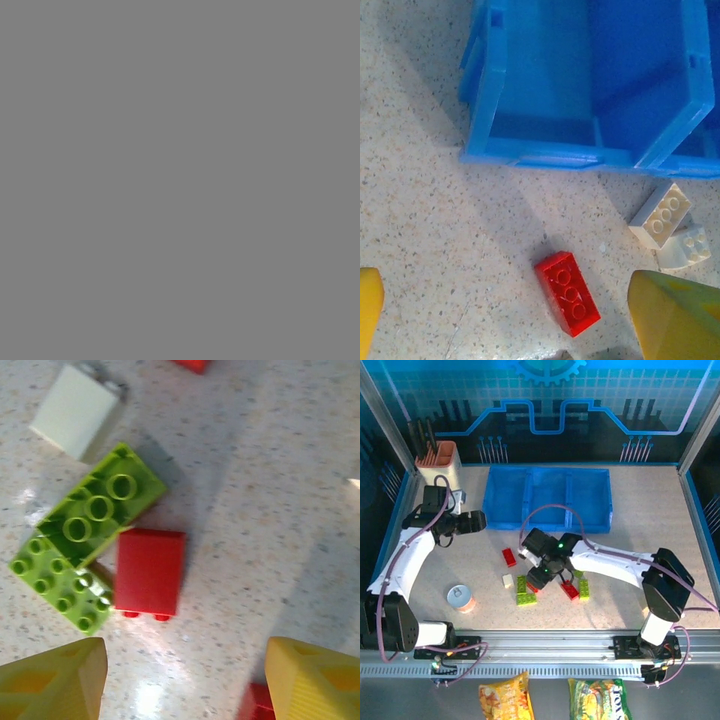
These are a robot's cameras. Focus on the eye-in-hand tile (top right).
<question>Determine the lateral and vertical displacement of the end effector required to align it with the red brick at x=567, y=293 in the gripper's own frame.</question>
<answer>That's 5.4 cm right and 13.2 cm down.</answer>
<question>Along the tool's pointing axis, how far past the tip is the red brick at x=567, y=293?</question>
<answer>About 11.4 cm.</answer>
